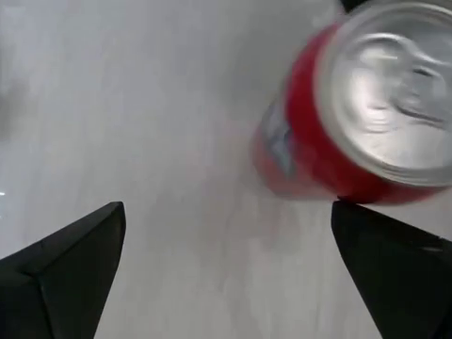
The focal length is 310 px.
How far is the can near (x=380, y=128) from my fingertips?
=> 5.6 centimetres in a straight line.
